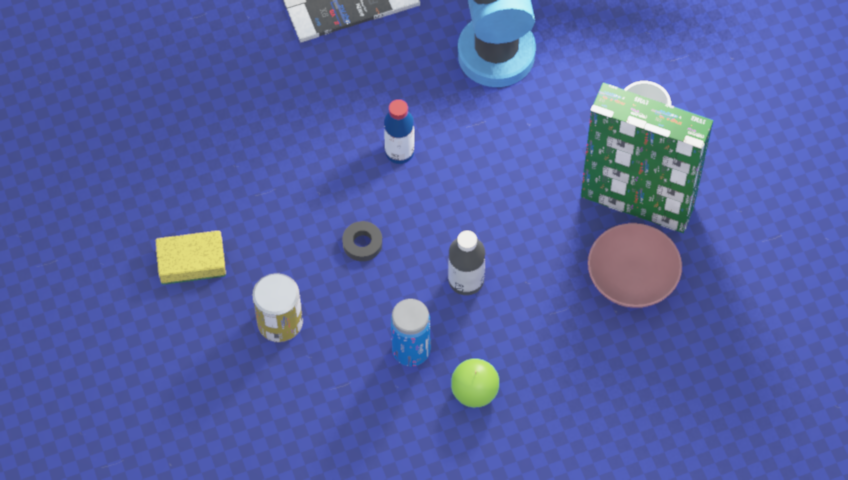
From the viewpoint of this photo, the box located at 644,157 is 3.39 m away.
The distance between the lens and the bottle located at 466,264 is 3.40 m.
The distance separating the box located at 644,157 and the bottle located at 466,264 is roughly 0.33 m.
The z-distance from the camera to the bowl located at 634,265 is 3.51 m.
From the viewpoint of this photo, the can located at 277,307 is 3.36 m away.
